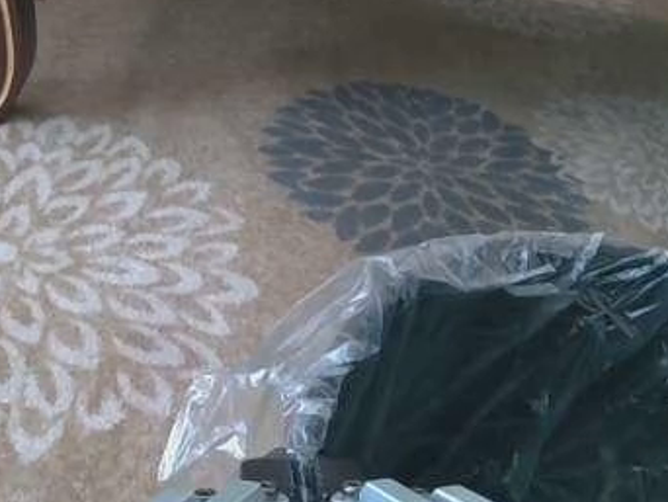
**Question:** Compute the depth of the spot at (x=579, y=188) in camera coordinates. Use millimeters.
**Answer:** Around 934 millimeters

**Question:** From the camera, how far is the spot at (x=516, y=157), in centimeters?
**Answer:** Around 95.5 centimeters

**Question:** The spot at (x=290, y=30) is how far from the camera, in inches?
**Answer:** Around 43.0 inches

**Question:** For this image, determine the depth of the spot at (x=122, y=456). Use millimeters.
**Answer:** Around 530 millimeters

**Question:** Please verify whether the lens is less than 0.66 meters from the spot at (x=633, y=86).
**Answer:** No

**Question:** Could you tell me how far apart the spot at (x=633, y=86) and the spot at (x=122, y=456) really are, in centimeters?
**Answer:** Around 95.1 centimeters

